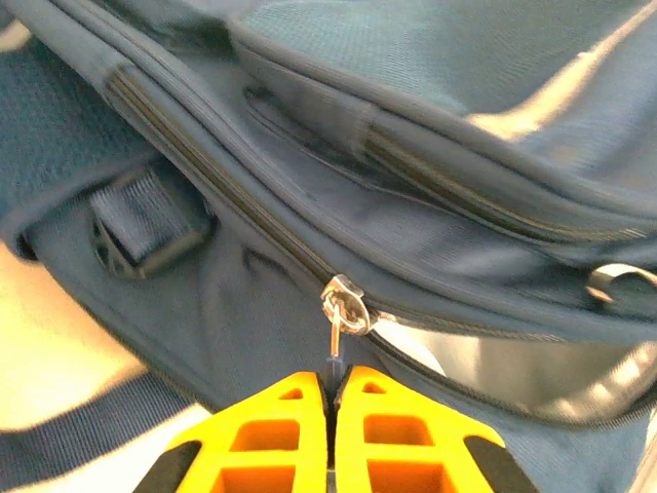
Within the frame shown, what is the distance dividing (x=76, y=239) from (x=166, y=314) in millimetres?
47

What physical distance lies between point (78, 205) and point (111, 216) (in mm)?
21

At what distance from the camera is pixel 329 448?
66 millimetres

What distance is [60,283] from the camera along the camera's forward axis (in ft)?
0.535

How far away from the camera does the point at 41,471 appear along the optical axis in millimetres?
154

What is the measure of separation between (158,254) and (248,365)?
0.057m

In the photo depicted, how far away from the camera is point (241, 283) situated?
0.547 feet

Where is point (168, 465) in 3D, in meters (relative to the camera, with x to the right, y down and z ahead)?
(-0.022, 0.032, 0.057)

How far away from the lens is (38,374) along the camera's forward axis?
163 mm

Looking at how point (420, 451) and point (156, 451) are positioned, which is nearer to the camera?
point (420, 451)

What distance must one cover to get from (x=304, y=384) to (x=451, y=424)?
3.0 cm

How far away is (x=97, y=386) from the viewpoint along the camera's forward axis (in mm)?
170

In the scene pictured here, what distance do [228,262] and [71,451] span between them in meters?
0.098

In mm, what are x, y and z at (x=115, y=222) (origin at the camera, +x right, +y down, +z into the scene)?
(-79, -8, 151)

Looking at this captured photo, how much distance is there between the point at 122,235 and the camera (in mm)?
151

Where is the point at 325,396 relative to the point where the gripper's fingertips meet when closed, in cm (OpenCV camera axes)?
(-0.1, -0.5, -1.6)

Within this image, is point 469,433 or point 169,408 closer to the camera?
point 469,433

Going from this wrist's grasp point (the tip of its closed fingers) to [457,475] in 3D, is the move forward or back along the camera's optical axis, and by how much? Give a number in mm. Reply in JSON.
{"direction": "back", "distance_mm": 41}

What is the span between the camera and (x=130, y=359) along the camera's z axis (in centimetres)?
17.8

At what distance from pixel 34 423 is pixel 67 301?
4.9 cm

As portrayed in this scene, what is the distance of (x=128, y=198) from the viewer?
15.6 centimetres

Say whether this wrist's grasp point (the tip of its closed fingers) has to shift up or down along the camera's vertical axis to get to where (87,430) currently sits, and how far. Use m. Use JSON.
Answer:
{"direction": "down", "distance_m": 0.043}

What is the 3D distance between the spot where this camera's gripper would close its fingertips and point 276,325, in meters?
0.072

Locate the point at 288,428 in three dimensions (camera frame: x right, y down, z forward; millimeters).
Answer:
(-6, 33, 71)

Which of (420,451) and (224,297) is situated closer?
(420,451)
